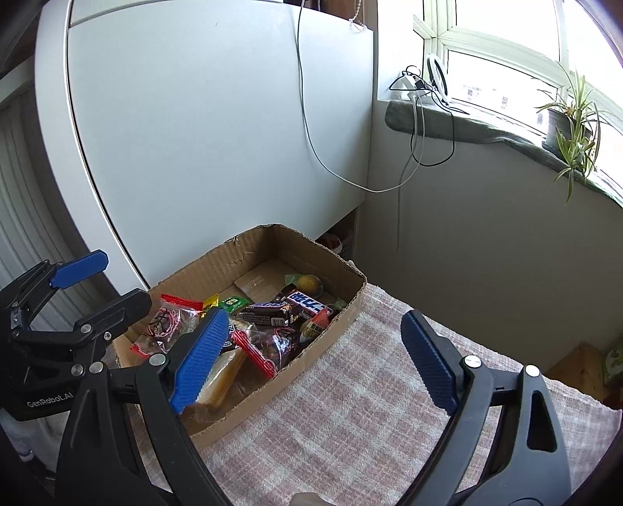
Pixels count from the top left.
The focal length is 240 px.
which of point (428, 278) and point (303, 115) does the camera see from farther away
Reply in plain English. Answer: Point (428, 278), it's more distant.
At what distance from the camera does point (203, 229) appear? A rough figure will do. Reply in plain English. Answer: Around 33 cm.
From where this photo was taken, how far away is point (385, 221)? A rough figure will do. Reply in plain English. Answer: Roughly 71 cm from the viewpoint.
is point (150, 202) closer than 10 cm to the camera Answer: No.
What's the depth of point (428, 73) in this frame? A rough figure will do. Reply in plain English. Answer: Point (428, 73) sits about 74 cm away.
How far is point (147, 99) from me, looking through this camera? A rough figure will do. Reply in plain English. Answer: Looks like 18 cm.
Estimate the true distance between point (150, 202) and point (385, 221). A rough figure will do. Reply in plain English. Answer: They're about 63 cm apart.
